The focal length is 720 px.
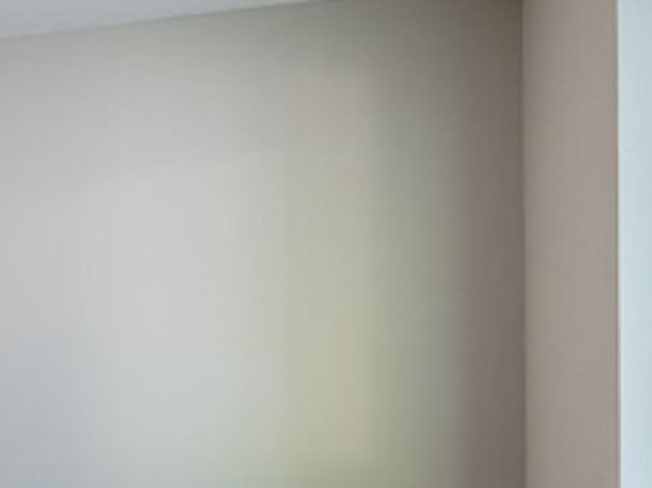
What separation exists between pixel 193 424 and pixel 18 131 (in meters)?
1.41

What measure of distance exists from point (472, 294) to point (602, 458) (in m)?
0.86

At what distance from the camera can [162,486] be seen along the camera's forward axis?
269 cm

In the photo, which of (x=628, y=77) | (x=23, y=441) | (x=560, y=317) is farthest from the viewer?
(x=23, y=441)

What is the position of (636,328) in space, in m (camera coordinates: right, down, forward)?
(0.63, 0.19, 1.85)

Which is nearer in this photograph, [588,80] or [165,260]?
[588,80]

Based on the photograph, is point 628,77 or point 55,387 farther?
point 55,387

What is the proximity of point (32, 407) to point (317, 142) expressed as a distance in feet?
5.05

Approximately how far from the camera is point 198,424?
2703 mm

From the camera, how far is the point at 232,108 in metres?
2.78

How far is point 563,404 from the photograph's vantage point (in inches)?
88.9

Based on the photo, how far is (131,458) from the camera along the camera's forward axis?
8.87ft

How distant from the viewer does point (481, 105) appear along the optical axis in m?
2.75

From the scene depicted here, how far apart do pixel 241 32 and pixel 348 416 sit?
1.48 m

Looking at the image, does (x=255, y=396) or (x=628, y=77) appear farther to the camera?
(x=255, y=396)

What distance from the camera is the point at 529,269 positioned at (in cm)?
265

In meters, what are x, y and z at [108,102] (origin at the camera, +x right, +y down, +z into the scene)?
(-0.88, -0.57, 2.80)

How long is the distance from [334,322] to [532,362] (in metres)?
0.62

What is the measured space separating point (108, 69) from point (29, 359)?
1.24 metres

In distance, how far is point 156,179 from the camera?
109 inches

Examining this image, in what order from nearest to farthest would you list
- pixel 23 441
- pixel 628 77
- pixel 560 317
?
pixel 628 77, pixel 560 317, pixel 23 441

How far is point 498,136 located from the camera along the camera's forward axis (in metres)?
2.74

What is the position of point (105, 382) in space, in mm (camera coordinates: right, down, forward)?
(-876, 553, 2730)
